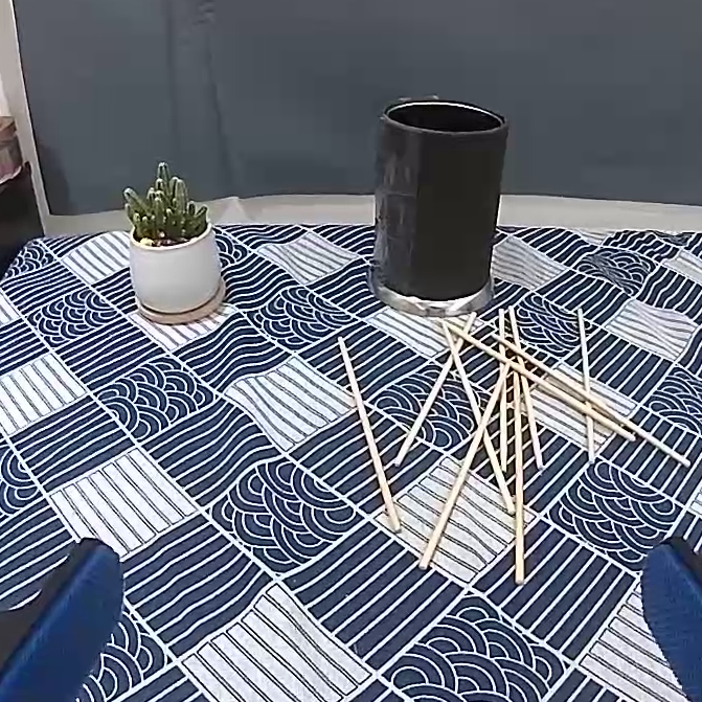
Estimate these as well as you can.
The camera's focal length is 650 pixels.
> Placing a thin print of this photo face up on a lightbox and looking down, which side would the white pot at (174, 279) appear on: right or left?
left
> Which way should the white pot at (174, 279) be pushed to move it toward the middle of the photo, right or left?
right
